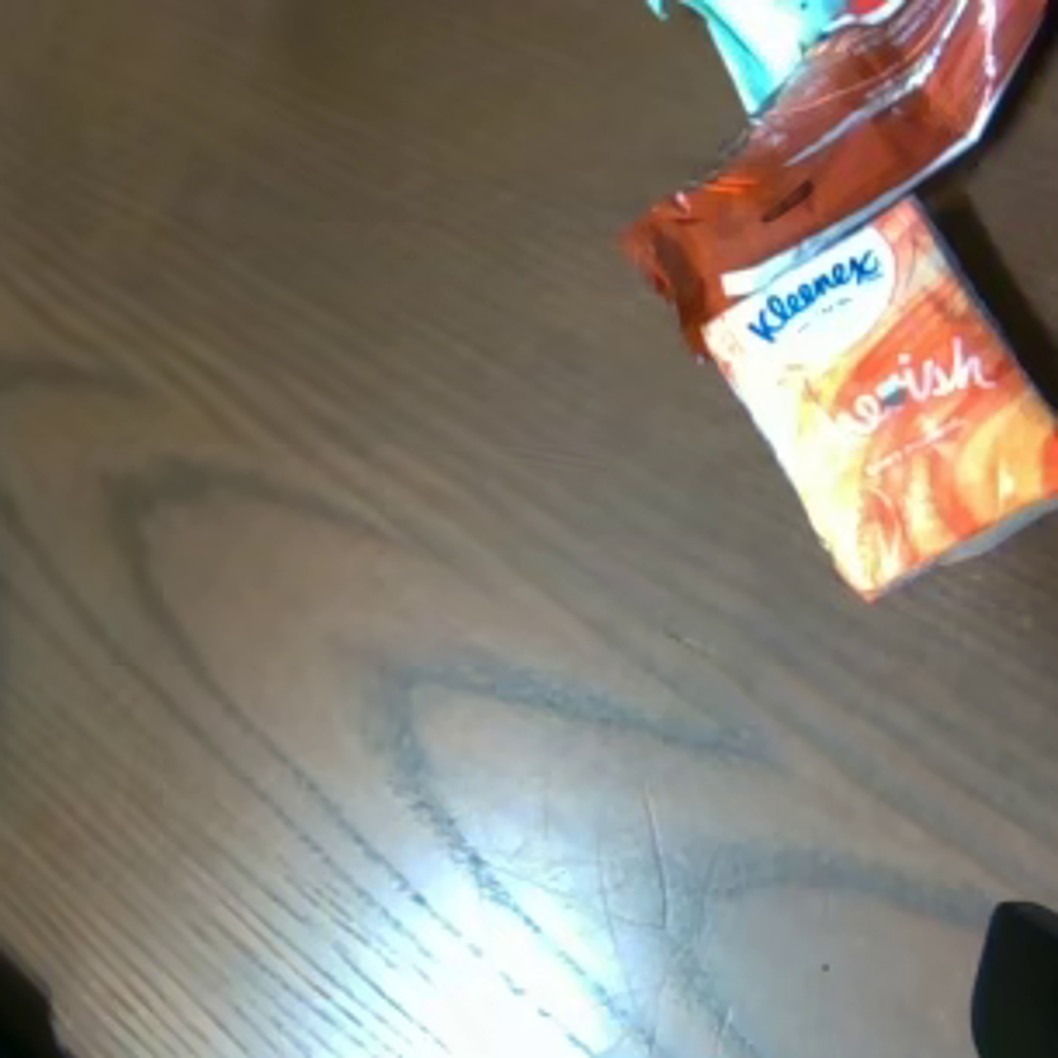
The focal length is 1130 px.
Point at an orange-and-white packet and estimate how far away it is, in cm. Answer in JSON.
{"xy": [927, 452], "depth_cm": 23.6}
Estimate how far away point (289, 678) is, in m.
0.34
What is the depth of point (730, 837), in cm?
27.9
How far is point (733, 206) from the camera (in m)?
0.25
